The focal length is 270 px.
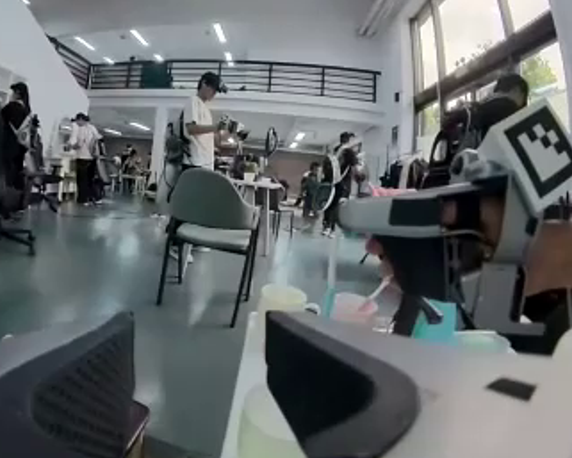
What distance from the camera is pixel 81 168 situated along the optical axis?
11.605 ft

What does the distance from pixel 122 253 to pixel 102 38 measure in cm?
747.1

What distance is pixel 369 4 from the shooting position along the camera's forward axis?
5.335 meters

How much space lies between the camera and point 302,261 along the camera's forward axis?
2.817 metres

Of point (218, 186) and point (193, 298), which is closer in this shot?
point (218, 186)

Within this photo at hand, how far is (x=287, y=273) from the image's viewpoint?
239.3cm

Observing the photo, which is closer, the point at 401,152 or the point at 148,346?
the point at 148,346

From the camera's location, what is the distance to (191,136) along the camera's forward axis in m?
2.120

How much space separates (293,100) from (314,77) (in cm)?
80.4

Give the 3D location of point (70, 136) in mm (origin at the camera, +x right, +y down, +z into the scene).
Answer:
(-3631, -1535, 3419)

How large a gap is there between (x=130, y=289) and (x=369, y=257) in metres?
2.711

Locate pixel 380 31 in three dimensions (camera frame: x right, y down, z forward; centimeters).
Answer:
(254.5, -447.9, 553.1)

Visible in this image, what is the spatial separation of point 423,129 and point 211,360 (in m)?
5.393

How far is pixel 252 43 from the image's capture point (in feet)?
18.423

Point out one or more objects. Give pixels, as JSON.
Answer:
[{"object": "green cup", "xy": [269, 432]}]

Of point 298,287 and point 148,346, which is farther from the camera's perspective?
point 298,287

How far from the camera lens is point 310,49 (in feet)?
18.829

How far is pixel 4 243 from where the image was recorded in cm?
142.1
